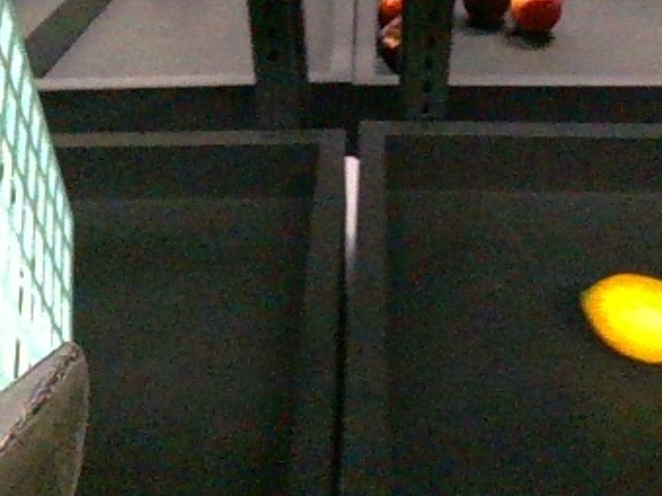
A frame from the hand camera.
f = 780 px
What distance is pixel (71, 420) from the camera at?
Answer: about 96 mm
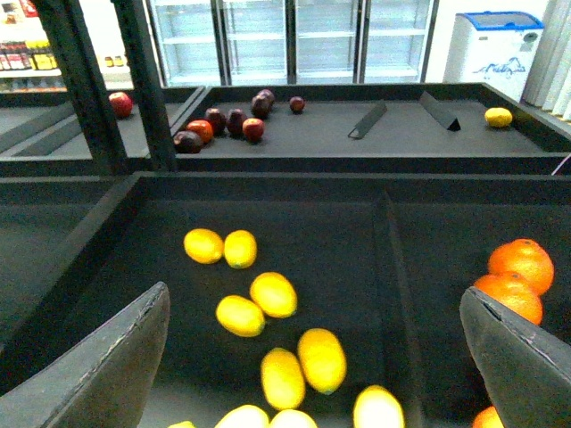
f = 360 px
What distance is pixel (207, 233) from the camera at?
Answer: about 729 mm
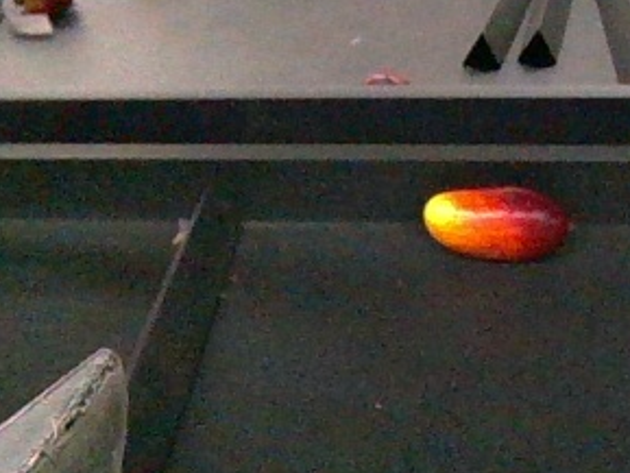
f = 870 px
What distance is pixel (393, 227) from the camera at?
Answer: about 800 mm
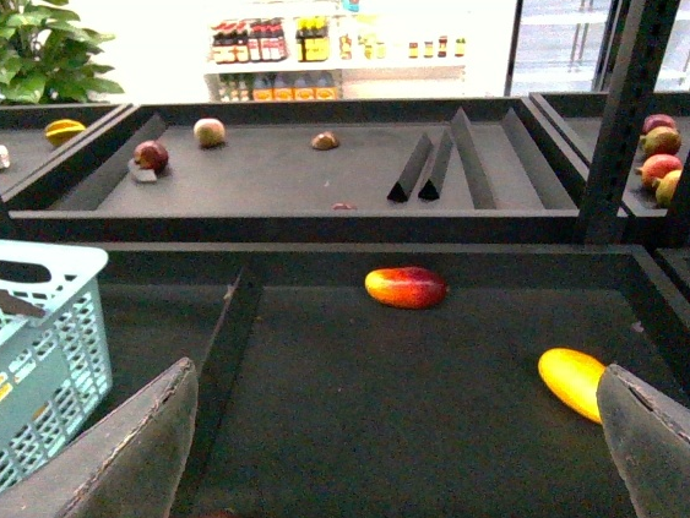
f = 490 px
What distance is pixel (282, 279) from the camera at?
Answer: about 816 mm
